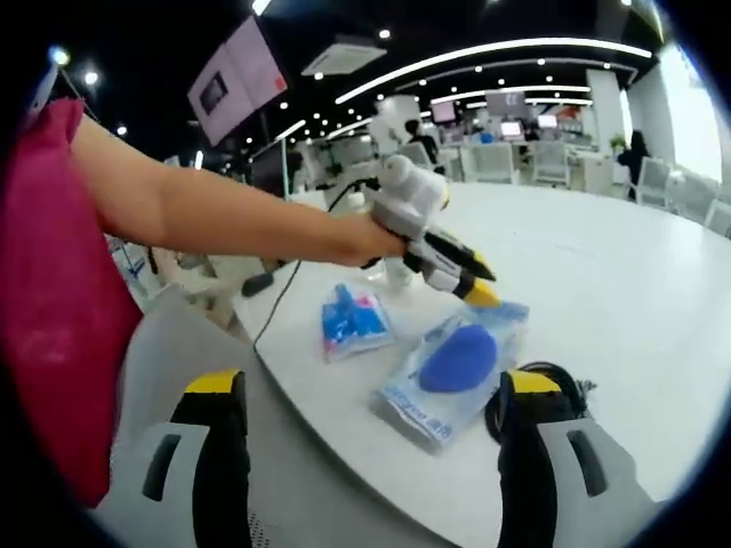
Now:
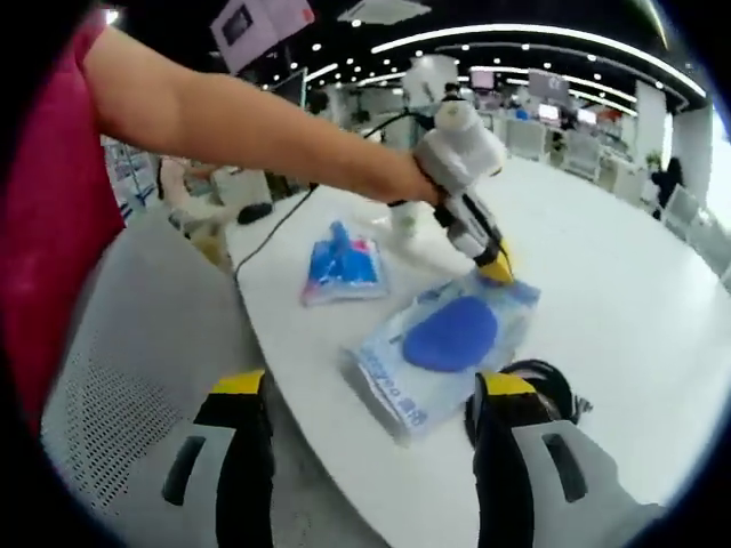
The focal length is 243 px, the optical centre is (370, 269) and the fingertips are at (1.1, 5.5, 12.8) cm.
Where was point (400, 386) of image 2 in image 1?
[424, 410]
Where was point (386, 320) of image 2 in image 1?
[402, 360]
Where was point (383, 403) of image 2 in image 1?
[414, 426]
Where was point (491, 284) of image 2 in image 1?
[484, 311]
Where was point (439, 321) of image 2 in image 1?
[445, 351]
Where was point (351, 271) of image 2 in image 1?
[362, 326]
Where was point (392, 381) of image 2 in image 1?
[417, 408]
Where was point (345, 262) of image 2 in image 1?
[357, 319]
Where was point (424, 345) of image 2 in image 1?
[437, 374]
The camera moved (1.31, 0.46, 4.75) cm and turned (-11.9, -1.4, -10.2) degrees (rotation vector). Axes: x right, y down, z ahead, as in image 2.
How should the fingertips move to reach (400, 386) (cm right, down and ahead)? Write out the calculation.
Match in image 1: (424, 410)
Lens distortion: too large to triangulate
Depth by eye ≈ 19.6 cm
Right of the camera ≈ 2.6 cm
Down from the camera ≈ 10.4 cm
From the fingertips = (right, down, depth) - fingertips = (2.6, 10.4, 19.6) - (1.1, 5.5, 12.8) = (1.5, 4.9, 6.8) cm
Between the fingers? no
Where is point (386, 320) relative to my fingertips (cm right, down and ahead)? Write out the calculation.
Match in image 1: (402, 360)
Lens distortion: small
With the camera's turn undone = (402, 360) rotated by (11.9, 1.4, 10.2) degrees = (395, 311)
Disparity in x = 395 - 386 = 9 px, too small to triangulate
Depth by eye ≈ 26.9 cm
Right of the camera = (x - centre x) * depth / focal length = (386 - 370) * 26.9 / 243 = 1.8 cm
Down from the camera = (y - centre y) * depth / focal length = (320 - 269) * 26.9 / 243 = 5.6 cm
From the fingertips = (right, down, depth) - fingertips = (1.8, 5.6, 26.9) - (1.1, 5.5, 12.8) = (0.7, 0.1, 14.1) cm
Between the fingers? no
